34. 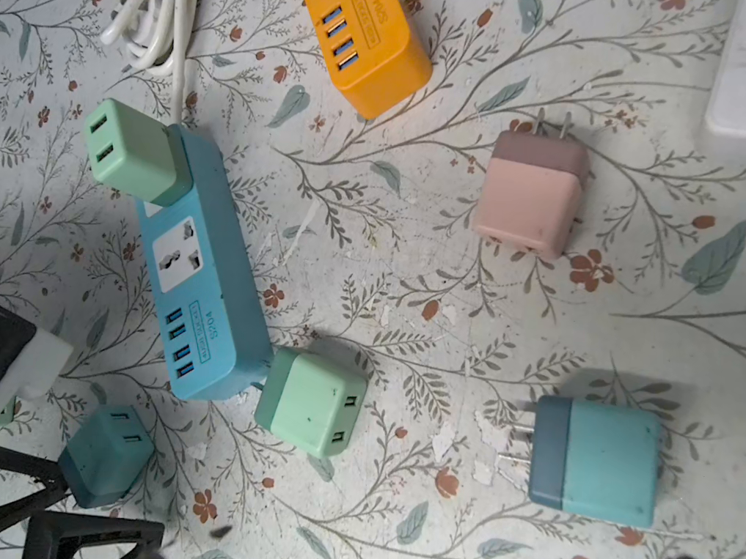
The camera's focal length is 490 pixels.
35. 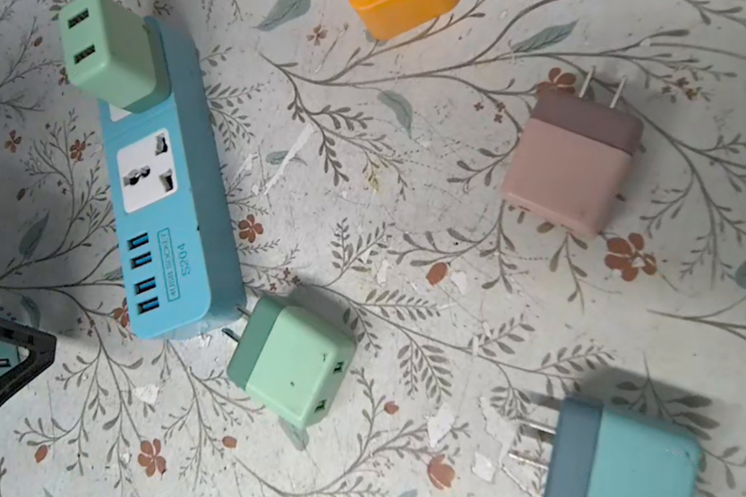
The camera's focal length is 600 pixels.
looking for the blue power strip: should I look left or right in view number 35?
Left
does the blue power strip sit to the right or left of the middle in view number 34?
Left
